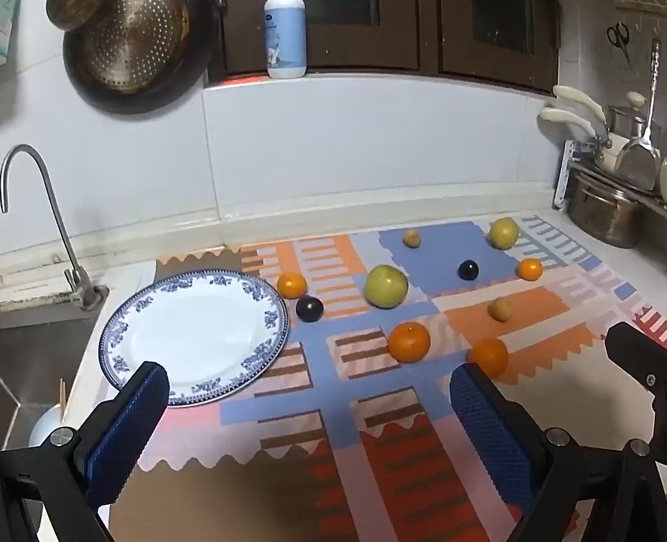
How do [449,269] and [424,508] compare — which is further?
[449,269]

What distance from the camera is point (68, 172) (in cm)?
39.1

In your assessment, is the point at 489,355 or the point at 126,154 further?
the point at 126,154

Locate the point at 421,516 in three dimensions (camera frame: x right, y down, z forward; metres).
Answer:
(0.066, 0.174, 0.191)

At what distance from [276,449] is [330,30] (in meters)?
0.578

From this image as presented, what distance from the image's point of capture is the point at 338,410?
0.904ft

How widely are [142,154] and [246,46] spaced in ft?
0.765

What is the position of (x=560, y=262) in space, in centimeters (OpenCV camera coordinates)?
(37.9, -1.3, 47.8)

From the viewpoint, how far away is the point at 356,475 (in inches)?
8.82

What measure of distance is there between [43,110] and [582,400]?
2.543ft

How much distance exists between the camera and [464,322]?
1.207 feet

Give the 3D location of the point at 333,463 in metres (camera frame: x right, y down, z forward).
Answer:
(0.002, 0.148, 0.232)

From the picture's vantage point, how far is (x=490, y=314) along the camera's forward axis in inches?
14.76

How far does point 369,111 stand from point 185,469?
0.512 m

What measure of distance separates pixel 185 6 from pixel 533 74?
69.9 cm

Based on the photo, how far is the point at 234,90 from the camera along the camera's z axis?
41.4 centimetres

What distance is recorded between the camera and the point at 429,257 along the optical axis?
1.602ft

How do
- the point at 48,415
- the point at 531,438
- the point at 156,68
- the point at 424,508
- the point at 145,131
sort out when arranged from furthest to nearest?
the point at 145,131 > the point at 156,68 > the point at 48,415 > the point at 424,508 > the point at 531,438

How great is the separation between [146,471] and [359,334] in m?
0.248

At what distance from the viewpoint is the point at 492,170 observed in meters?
0.601

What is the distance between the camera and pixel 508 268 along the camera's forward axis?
46.1 centimetres

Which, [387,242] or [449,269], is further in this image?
[387,242]

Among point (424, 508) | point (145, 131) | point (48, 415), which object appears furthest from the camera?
point (145, 131)
